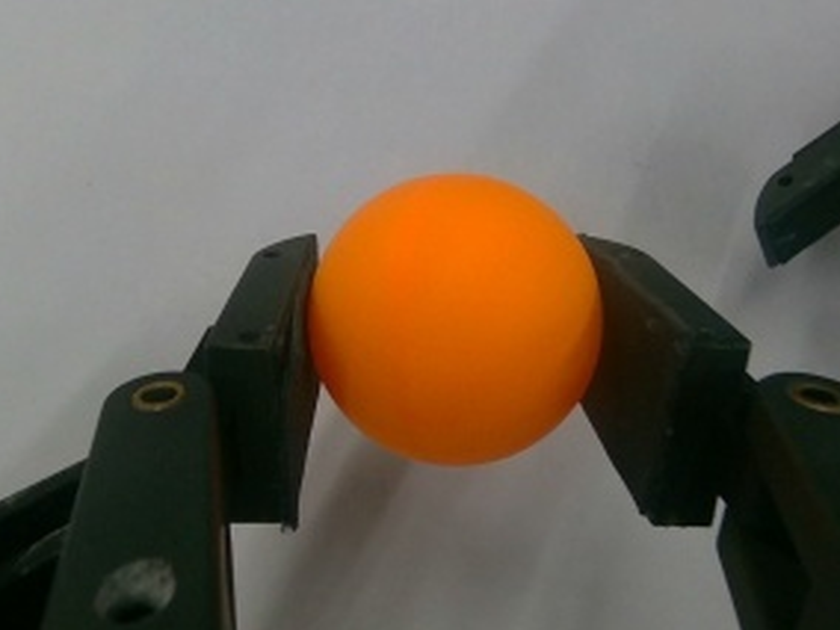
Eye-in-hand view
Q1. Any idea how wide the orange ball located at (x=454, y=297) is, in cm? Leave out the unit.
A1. 3.9

